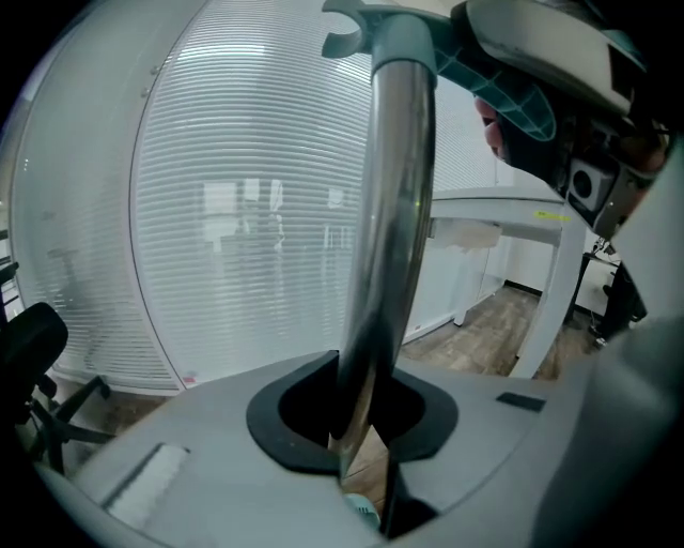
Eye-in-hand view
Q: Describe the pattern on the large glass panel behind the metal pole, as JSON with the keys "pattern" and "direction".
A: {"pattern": "stripes", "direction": "horizontal"}
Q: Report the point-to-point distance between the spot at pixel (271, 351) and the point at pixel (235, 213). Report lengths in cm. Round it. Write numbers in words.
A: Fifty-four centimetres.
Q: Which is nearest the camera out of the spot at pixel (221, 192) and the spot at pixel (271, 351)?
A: The spot at pixel (221, 192).
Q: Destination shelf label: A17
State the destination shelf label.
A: A17
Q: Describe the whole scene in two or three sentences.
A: A shiny metal pole with a teal fitting at its top stands in the middle of the view, rising from a black-edged opening in a grey surface. Behind it is a glass partition with horizontal stripes and reflections, with part of a black chair on the left. On the right, a hand is near a dark and grey device, with a white table and a wood-look floor beyond.
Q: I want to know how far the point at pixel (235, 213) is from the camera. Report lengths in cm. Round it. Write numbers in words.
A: Forty-two centimetres.
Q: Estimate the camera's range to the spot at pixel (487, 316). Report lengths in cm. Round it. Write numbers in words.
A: One hundred seventeen centimetres.
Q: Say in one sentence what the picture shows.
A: A fisheye view of an office-like room shows a shiny metal pole with a teal fitting in front of a striped glass partition.
